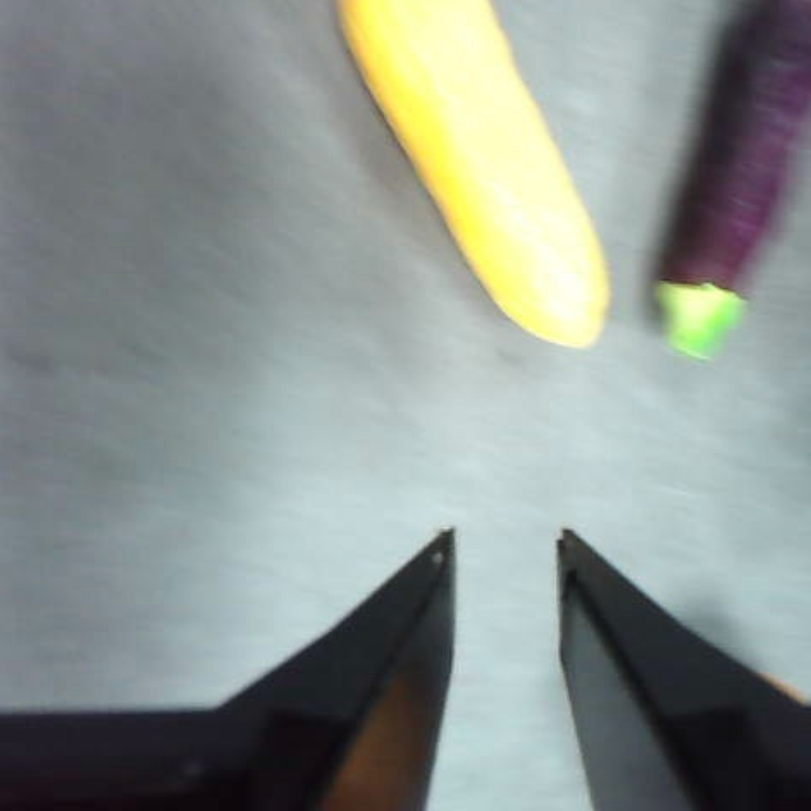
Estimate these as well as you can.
What depth would a depth sensor at the camera report for the eggplant in m?
Answer: The depth is 0.304 metres.
Up or down relative to the camera picture to get the arm pointing at the corn?
Answer: Up, toward the corn.
sideways + vertical offset from gripper axis to the eggplant
Give it in m.
Answer: 0.094 metres to the right and 0.054 metres up.
How much do the fingers need to go left or right to get in line with the corn in m?
Answer: About 0.009 metres to the left, I think.
How far ahead of the fingertips, along the gripper's axis, is the corn in m?
Answer: 0.142 metres ahead.
